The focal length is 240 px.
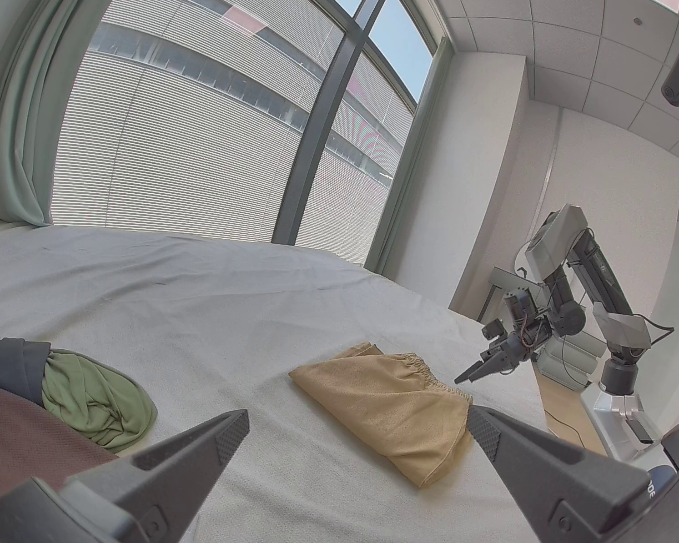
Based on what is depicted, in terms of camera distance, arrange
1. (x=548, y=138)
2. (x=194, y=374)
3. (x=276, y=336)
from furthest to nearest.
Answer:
(x=548, y=138)
(x=276, y=336)
(x=194, y=374)

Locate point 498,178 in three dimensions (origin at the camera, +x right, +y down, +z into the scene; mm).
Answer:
(1409, -867, 1792)

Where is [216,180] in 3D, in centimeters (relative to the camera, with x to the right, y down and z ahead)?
(-66.3, -49.6, 116.4)

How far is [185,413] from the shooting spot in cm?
21.4

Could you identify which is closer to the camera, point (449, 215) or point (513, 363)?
point (513, 363)

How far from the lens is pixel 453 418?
0.270 metres

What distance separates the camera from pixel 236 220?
134.5 cm

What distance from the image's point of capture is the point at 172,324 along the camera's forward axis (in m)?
0.354

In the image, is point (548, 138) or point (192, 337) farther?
point (548, 138)

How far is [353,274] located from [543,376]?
7.361 feet

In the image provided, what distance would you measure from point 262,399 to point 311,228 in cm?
154.6

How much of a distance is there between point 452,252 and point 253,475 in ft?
7.070

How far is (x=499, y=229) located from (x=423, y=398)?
2.700m

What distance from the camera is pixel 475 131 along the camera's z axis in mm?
1810

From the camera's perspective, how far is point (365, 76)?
158.3cm

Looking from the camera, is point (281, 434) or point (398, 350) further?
point (398, 350)

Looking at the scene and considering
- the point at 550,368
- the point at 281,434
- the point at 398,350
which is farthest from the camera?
the point at 550,368

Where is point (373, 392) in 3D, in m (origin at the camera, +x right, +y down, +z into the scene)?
(0.048, 0.172, 0.307)

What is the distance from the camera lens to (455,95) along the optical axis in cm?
187.9

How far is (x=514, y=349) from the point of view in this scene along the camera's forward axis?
326 mm

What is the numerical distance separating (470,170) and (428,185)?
413 millimetres

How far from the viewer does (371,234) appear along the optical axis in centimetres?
231.3

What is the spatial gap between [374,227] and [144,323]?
214.9cm
